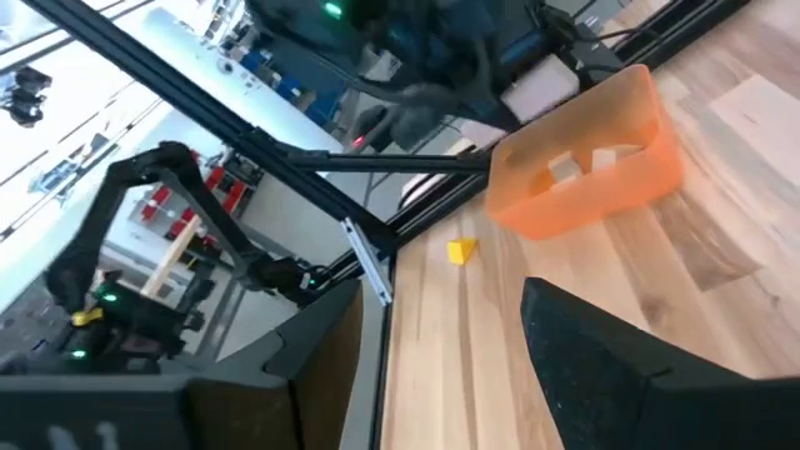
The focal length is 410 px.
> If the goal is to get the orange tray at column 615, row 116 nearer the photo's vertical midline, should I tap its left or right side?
right
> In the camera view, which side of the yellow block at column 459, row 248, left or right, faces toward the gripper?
left
